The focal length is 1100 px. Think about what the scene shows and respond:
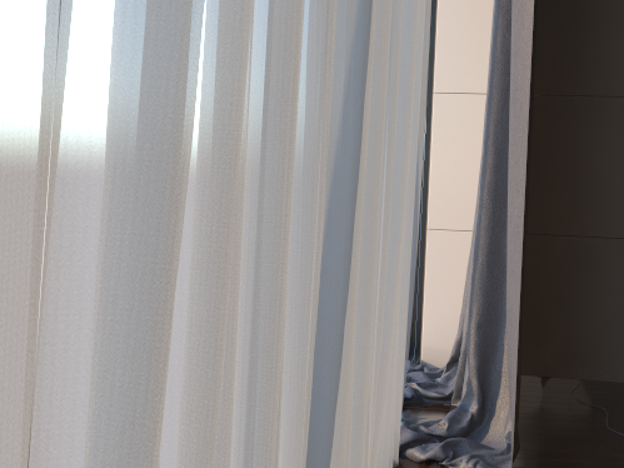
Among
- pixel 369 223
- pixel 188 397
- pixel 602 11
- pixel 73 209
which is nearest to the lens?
pixel 73 209

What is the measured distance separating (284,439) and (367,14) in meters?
0.76

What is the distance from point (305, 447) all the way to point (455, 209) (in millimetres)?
3983

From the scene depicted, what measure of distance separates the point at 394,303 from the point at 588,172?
2544mm

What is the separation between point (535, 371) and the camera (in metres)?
5.40

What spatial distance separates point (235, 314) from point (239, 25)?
32 cm

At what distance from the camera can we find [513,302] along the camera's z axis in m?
3.47

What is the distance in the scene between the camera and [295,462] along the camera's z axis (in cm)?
165

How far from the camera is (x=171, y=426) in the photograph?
109 centimetres

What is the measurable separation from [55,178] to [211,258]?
35 centimetres

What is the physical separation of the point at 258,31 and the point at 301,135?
28cm

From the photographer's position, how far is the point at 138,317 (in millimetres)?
871

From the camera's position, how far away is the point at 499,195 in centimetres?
380

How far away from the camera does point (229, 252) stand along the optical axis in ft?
3.67

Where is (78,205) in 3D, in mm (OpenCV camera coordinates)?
(-166, -22, 855)

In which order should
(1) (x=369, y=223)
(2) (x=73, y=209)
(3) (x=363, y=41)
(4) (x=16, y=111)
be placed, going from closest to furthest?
1. (4) (x=16, y=111)
2. (2) (x=73, y=209)
3. (3) (x=363, y=41)
4. (1) (x=369, y=223)

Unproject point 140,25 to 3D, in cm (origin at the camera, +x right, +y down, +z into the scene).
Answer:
(-13, -16, 87)

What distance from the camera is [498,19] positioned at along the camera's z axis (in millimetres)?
3791

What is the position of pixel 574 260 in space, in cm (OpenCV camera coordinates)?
(127, 14, 531)

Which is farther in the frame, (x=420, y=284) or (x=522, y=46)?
(x=420, y=284)

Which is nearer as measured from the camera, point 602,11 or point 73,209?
point 73,209

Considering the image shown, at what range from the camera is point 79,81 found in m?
0.85

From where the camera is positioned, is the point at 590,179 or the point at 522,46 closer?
the point at 522,46
